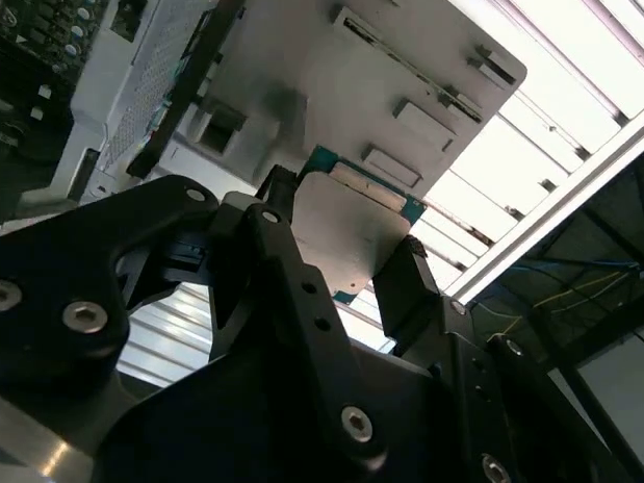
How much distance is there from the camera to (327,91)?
0.341 meters

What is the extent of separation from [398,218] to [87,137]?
0.542 ft

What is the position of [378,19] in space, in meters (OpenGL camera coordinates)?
(0.043, 0.170, -0.313)

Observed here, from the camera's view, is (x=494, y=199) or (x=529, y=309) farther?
(x=529, y=309)

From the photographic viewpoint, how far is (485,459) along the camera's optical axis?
2.73 inches

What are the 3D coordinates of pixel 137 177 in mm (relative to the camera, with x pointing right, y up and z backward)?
(-148, 51, -327)

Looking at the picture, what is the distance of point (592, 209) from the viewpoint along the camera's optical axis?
4.311ft

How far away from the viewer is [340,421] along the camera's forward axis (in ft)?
0.203

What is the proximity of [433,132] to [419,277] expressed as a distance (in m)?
0.248

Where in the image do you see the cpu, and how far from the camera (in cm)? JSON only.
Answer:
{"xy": [343, 228], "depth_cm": 14.7}

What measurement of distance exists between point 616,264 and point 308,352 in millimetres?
1649

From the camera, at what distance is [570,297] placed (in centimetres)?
153.7

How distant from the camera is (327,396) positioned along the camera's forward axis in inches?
2.53

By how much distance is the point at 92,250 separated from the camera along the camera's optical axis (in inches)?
2.95

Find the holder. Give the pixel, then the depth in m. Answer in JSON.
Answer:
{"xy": [328, 78], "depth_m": 0.336}

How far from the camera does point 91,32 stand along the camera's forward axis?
0.301 meters

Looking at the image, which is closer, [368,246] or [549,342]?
[368,246]

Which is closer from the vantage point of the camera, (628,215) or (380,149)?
(380,149)

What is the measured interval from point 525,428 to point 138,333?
1.585 feet
